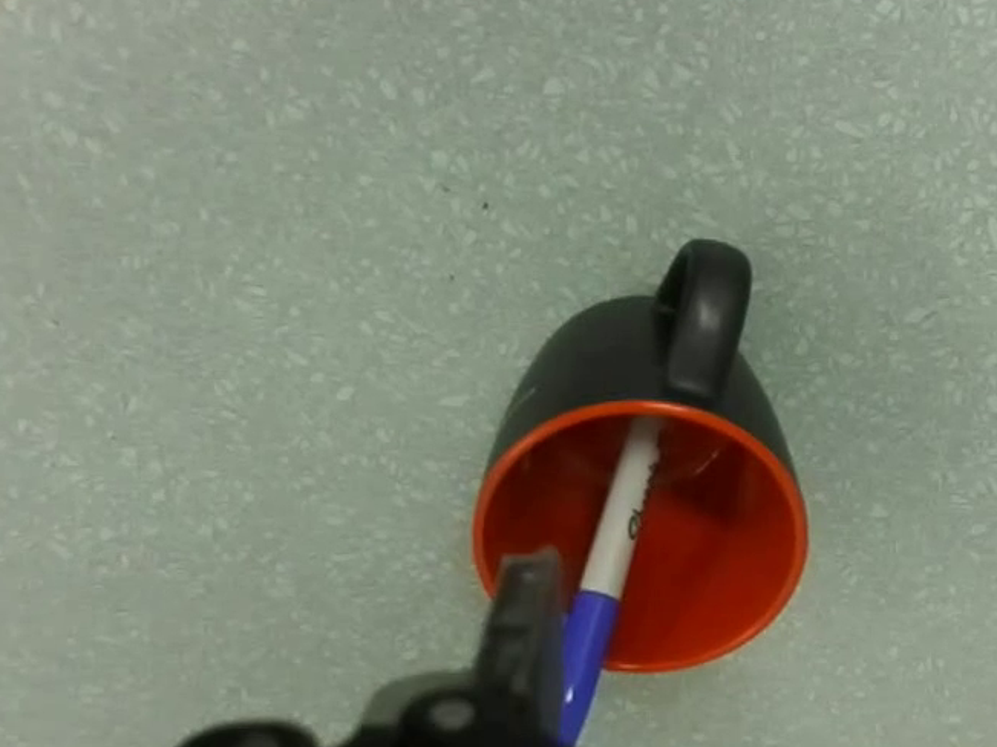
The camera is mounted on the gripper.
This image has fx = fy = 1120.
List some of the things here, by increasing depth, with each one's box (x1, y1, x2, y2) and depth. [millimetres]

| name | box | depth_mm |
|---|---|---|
| blue white marker | [559, 416, 662, 747] | 308 |
| black mug | [473, 240, 807, 672] | 348 |

